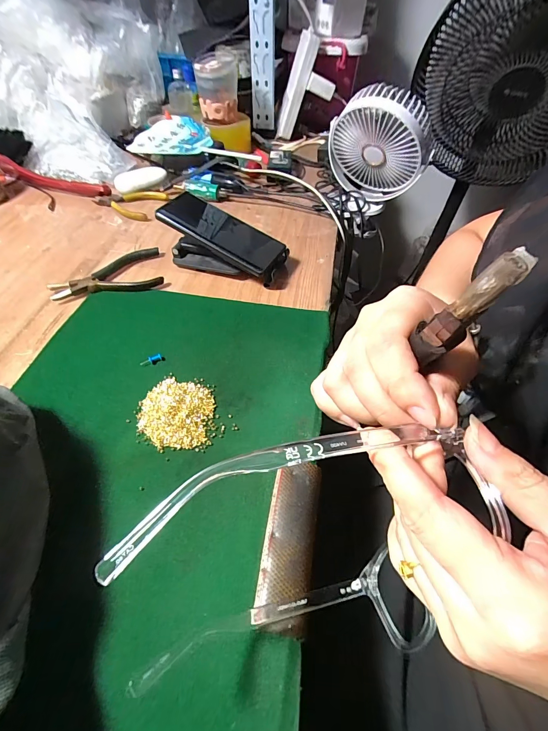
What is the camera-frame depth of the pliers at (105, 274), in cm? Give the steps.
Edge pixels: (51, 295), (163, 278)
True size across the view ≈ 15.4 cm
Apparent size = √((163 − 51)² + (295 − 278)²) = 113 px
Focal length ≈ 330 px
Depth = focal length × true size / apparent size = 330 × 15.4 / 113 = 45.0 cm
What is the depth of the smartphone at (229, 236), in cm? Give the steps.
Edge pixels: (163, 204), (280, 267)
True size across the view ≈ 17.3 cm
Apparent size = √((280 − 163)² + (267 − 204)²) = 133 px
Depth = focal length × true size / apparent size = 330 × 17.3 / 133 = 42.9 cm
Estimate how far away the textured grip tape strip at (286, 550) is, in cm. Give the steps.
Edge pixels: (297, 465), (277, 633)
True size across the view ≈ 12.9 cm
Apparent size = √((297 − 277)² + (633 − 465)²) = 169 px
Depth = focal length × true size / apparent size = 330 × 12.9 / 169 = 25.2 cm
